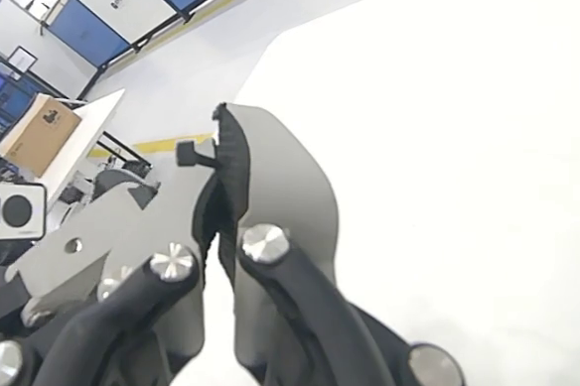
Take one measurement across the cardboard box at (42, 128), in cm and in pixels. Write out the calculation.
Physical span ≈ 30.2 cm
Endpoints: (16, 165), (61, 102)
Span in pixels = sqrt((61 - 16)^2 + (165 - 102)^2) = 77 px
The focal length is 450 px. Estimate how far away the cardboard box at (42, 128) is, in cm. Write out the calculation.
Distance = focal length * physical span / span in pixels = 450 * 30.2 / 77 = 176.5 cm
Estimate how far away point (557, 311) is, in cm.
22.4
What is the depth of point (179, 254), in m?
0.087
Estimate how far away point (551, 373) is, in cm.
21.2
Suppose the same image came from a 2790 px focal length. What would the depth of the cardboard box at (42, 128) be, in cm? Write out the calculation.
Distance = focal length * physical span / span in pixels = 2790 * 30.2 / 77 = 1094.3 cm
